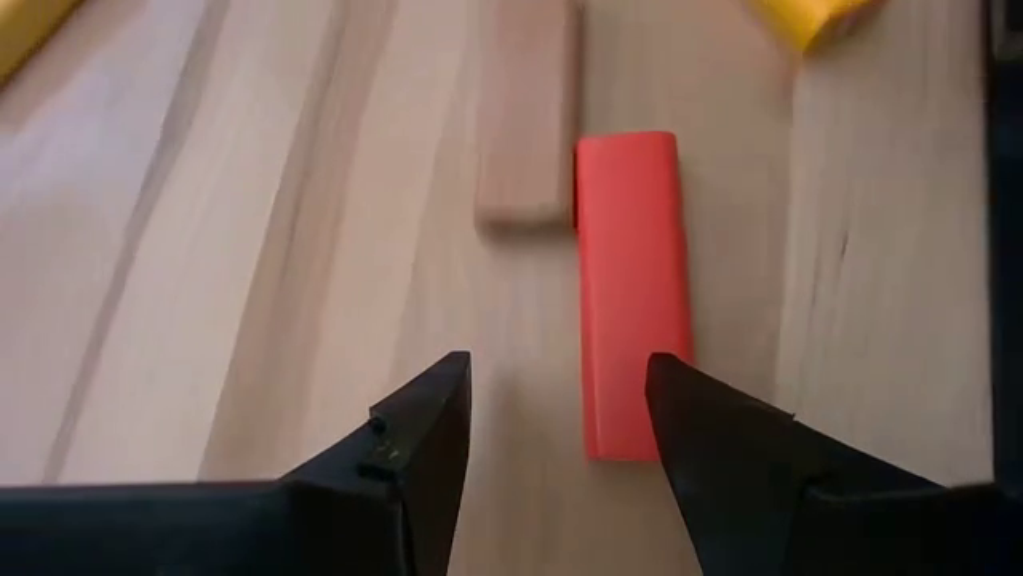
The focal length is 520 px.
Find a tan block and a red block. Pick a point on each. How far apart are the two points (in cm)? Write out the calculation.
Tan block: at (531, 104), depth ~ 13.5 cm
Red block: at (633, 288), depth ~ 11.6 cm
Offset in the image plane ~ 5.3 cm
Depth offset = 13.5 - 11.6 = 1.9 cm
Total distance = sqrt(offset in the image plane**2 + depth offset**2) = sqrt(5.3**2 + 1.9**2) = 5.6 cm
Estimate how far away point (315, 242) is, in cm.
14.6
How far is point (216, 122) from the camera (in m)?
0.159
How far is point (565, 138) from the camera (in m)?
0.131
